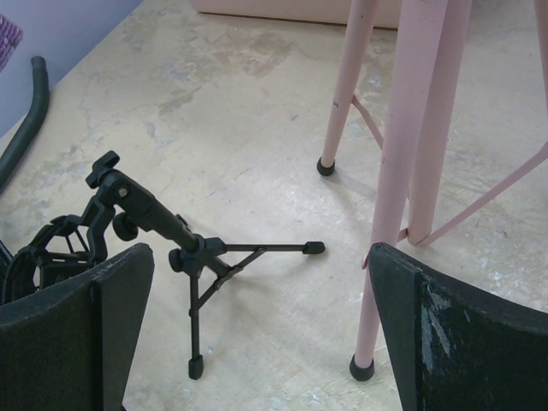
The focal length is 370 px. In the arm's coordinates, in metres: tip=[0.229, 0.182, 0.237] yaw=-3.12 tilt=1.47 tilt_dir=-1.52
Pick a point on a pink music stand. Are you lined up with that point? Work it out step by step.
Pink music stand: pixel (432, 20)
Going straight down, the gripper lands at: (341, 357)
Offset right in the image: about 0.073 m
Offset up in the image: about 0.044 m
Image right, in the arm's axes = (cos(yaw), sin(yaw)) = (cos(-3.12), sin(-3.12)) = (-1.000, -0.022)
Image up, in the arm's axes = (-sin(yaw), cos(yaw)) = (0.022, -1.000)
Move = offset right * image right + offset up * image up = 0.073 * (-1.000, -0.022) + 0.044 * (0.022, -1.000) = (-0.072, -0.046) m
New position = tip + move = (0.229, 0.182) + (-0.072, -0.046) = (0.157, 0.136) m
Length of the move = sqrt((-0.072)^2 + (-0.046)^2) = 0.085 m
Lined up (within 0.02 m)? 0.085 >= 0.02, so no
